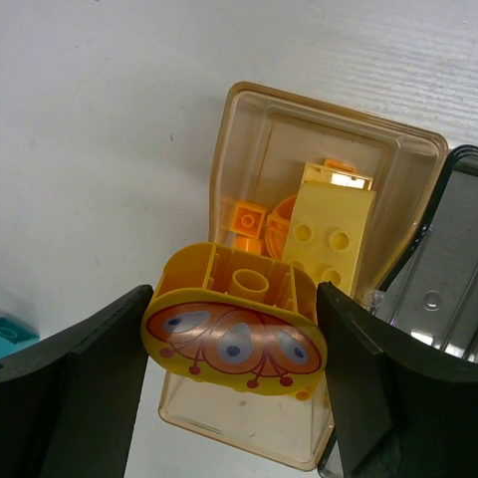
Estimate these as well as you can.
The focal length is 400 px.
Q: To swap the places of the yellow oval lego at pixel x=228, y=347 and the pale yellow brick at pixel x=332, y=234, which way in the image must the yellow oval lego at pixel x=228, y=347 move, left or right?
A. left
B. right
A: B
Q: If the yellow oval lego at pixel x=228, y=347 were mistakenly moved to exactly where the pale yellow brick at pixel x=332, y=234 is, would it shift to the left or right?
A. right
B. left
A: A
